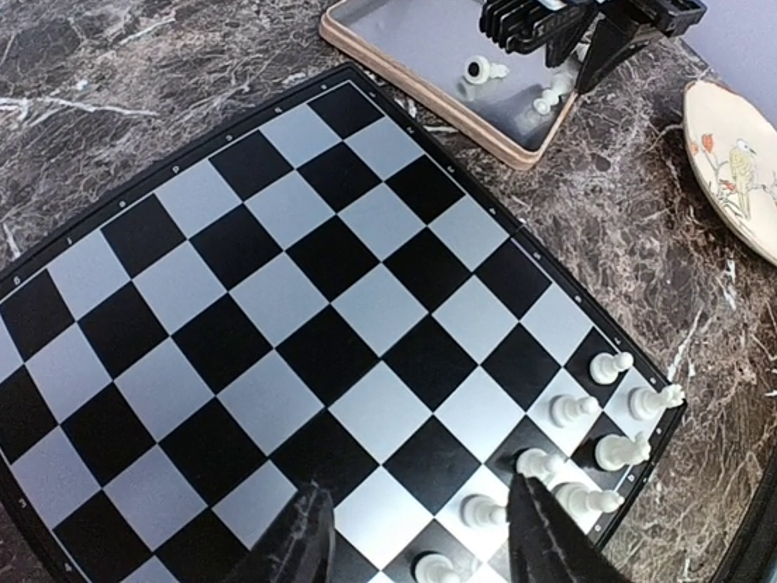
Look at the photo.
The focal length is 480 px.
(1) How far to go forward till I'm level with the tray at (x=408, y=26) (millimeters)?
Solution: 302 millimeters.
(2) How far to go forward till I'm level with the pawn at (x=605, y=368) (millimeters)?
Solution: 114 millimeters.
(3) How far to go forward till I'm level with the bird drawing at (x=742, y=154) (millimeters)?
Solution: 312 millimeters.
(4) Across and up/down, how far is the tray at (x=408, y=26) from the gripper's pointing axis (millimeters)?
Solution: Left 5 millimeters and up 101 millimeters.
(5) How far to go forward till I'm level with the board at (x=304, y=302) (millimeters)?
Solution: 114 millimeters.
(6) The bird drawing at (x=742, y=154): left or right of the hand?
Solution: Right.
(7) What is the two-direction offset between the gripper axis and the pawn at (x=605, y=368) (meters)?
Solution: Right 0.093 meters and down 0.056 meters.
